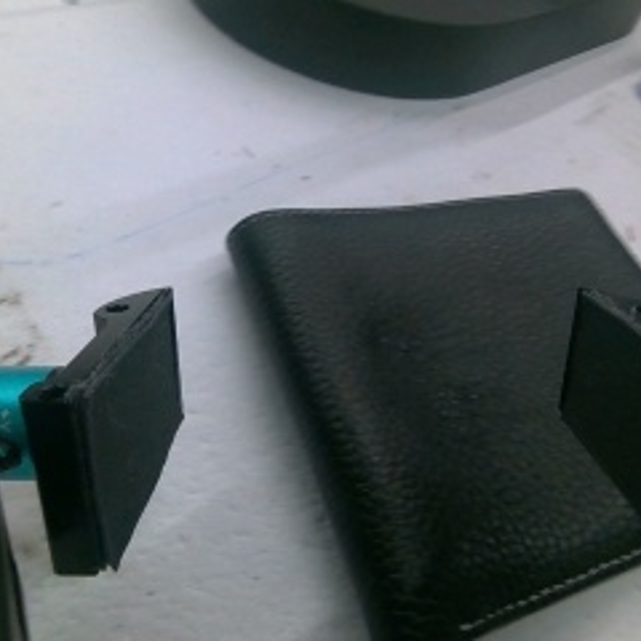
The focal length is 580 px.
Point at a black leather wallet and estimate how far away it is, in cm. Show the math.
Location: (412, 297)
Edges: (425, 206), (569, 591)
Size in pixels = sqrt((569 - 425)^2 + (591 - 206)^2) = 411 px
Real size ≈ 9.5 cm
Depth = focal length * real size / size in pixels = 580 * 9.5 / 411 = 13.4 cm
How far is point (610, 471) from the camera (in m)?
0.083
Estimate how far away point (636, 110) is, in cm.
26.7
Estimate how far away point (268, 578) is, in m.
0.099
